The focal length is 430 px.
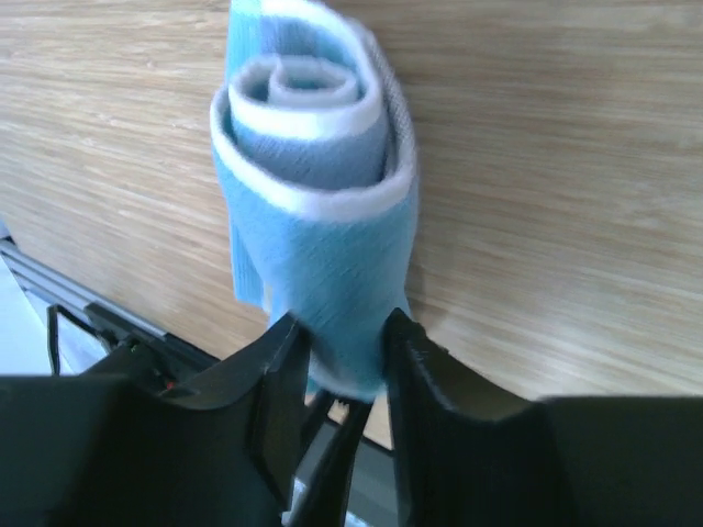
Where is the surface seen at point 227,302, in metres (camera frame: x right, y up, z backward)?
(-0.084, -0.026, -0.289)

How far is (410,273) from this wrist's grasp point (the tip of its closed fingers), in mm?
48

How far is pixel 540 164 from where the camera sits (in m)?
0.133

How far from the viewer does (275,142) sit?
0.111m

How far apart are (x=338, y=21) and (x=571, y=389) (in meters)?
0.159

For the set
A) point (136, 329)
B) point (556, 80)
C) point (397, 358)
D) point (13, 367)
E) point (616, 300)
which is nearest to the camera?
point (397, 358)

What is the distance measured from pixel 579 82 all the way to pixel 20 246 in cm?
59.0

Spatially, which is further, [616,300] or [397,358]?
[616,300]

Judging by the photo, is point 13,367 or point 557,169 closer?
point 557,169

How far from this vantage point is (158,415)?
0.129ft

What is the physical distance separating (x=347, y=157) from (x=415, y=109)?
4.6 centimetres

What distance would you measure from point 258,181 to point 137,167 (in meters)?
0.193

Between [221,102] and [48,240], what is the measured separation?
410mm

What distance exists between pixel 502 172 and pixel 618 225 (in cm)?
3.8

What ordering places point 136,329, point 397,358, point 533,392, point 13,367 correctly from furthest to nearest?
point 13,367, point 136,329, point 533,392, point 397,358

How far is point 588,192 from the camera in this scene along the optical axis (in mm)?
129

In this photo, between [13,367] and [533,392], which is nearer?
[533,392]

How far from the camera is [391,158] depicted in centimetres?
12.4

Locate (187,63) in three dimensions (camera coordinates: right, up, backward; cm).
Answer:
(-7.5, 9.1, -19.4)

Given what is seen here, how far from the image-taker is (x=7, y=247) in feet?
1.749

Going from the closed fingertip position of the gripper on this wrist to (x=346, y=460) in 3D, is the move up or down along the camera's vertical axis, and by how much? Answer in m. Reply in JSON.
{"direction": "down", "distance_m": 0.054}

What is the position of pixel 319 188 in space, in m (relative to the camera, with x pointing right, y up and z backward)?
(-0.009, 0.020, -0.117)

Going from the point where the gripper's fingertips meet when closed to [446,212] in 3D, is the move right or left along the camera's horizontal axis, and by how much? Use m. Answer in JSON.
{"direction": "right", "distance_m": 0.038}

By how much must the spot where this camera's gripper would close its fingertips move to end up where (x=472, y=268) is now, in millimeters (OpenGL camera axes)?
(49, 16, -17)

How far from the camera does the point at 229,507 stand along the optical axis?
61mm

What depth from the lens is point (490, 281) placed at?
165mm

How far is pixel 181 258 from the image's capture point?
0.960ft
